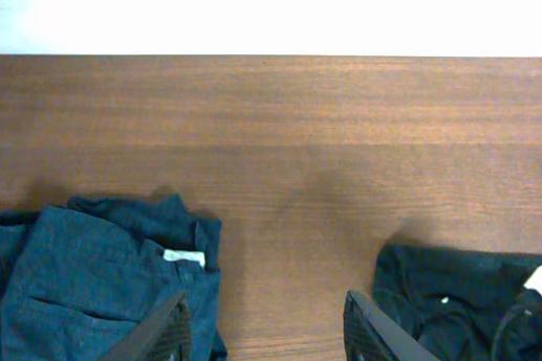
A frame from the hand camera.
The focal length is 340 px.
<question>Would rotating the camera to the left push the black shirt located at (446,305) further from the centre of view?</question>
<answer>yes</answer>
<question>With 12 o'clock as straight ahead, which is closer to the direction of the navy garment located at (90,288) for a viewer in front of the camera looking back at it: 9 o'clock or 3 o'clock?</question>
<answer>3 o'clock</answer>
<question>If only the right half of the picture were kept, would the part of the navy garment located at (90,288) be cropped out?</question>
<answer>yes</answer>
